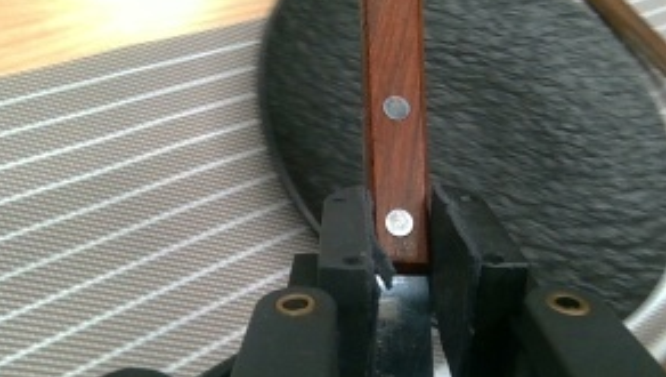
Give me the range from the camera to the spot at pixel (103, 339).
Maybe 0.161 meters.
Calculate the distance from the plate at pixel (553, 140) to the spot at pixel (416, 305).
Just about 0.180 meters.
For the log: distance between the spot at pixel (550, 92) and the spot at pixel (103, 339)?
Roughly 0.232 meters in a straight line.
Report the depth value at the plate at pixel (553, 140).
It's about 0.243 meters away.
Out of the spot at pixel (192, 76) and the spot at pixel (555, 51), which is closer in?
Looks like the spot at pixel (192, 76).
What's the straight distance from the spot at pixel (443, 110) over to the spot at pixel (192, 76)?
Straight line: 0.113 meters.
